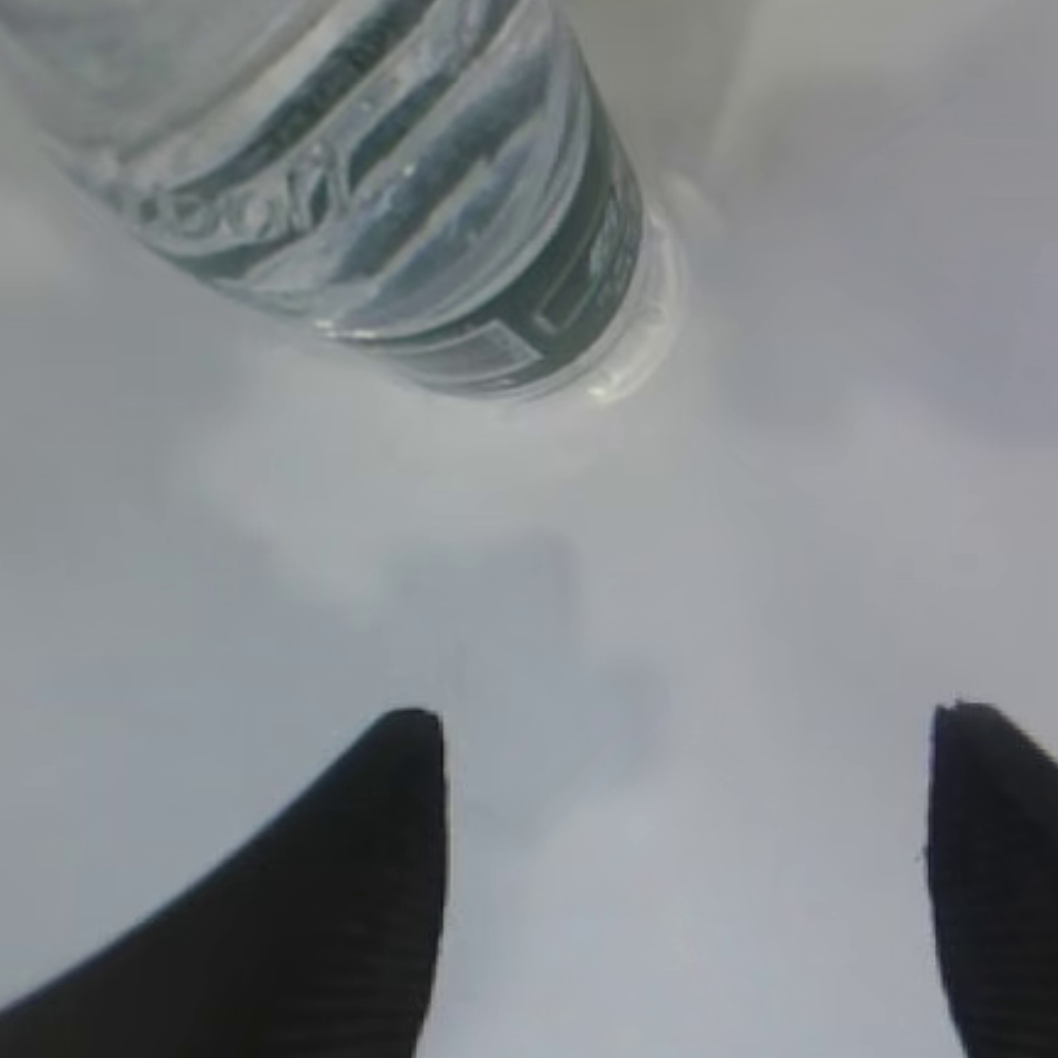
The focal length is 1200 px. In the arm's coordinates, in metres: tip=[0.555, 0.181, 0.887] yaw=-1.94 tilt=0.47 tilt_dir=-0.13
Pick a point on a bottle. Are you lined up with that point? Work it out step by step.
Bottle: pixel (339, 121)
Spot straight below the gripper: (749, 687)
Gap right in the picture ~ -0.035 m
Gap up in the picture ~ 0.067 m
Picture right, in the arm's axes = (cos(yaw), sin(yaw)) = (cos(-1.94), sin(-1.94)) = (-0.361, -0.933)
Picture up, in the arm's axes = (-sin(yaw), cos(yaw)) = (0.933, -0.361)
Move = gap right * picture right + gap up * picture up = -0.035 * (-0.361, -0.933) + 0.067 * (0.933, -0.361) = (0.075, 0.008) m
Target = tip + move = (0.555, 0.181) + (0.075, 0.008) = (0.630, 0.189) m
Distance to move = sqrt(0.075**2 + 0.008**2) = 0.075 m
Lined up (within 0.02 m)? 0.075 >= 0.02, so no
